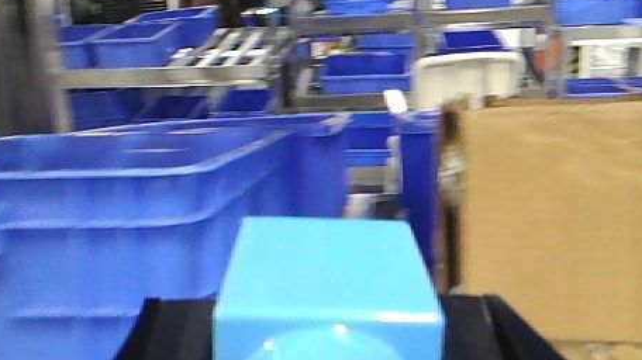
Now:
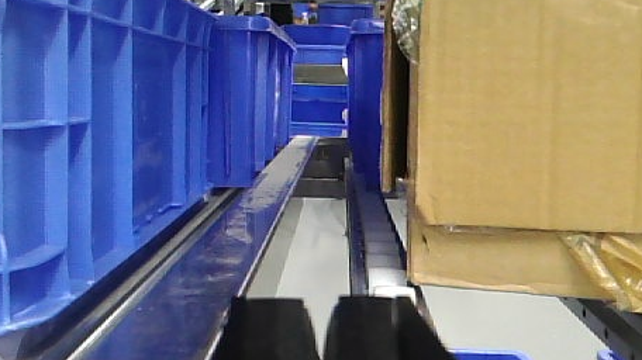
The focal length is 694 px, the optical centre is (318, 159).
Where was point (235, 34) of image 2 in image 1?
[307, 139]
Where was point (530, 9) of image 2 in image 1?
[546, 175]
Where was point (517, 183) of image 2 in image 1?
[543, 304]
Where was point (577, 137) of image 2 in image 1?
[588, 270]
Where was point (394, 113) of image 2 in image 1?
[446, 243]
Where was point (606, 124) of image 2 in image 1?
[609, 260]
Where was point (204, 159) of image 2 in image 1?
hidden
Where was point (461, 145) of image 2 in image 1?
[499, 276]
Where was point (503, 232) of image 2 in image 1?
hidden
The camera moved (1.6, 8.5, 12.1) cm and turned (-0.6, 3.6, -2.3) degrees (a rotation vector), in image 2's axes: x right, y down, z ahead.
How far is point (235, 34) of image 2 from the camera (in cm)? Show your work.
In image 1: (307, 139)
Lens distortion: small
Without the rotation = (307, 139) rotated by (0.6, -3.6, 2.3) degrees = (264, 130)
Disparity in y = 130 - 34 = 96 px
Pixels from centre = 130 - 159 = -29 px
Depth = (focal length * move down - pixels from centre * move ahead) / disparity = (694 * 8.5 - (-29) * 12.1) / 96 = (5899 - (-350.9)) / 96 = 6249.9 / 96 = 65.1 cm
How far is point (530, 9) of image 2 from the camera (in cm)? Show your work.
In image 1: (546, 175)
Lens distortion: small
Without the rotation = (546, 175) rotated by (0.6, -3.6, 2.3) degrees = (498, 176)
Disparity in y = 176 - 9 = 167 px
Pixels from centre = 176 - 159 = 17 px
Depth = (focal length * move down - pixels from centre * move ahead) / disparity = (694 * 8.5 - 17 * 12.1) / 167 = (5899 - 205.7) / 167 = 5693.3 / 167 = 34.1 cm
